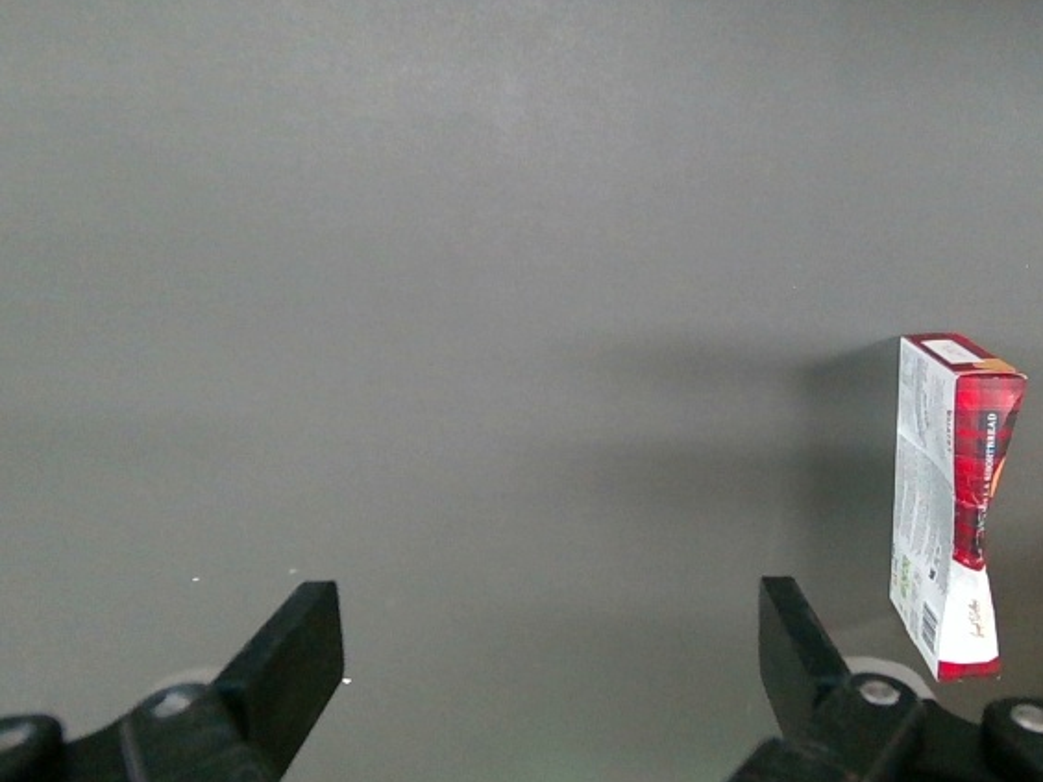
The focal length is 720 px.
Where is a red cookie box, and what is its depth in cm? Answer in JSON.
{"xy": [953, 501], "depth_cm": 43.8}
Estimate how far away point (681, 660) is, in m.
0.584
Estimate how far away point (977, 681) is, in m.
0.577
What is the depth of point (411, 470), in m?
0.551
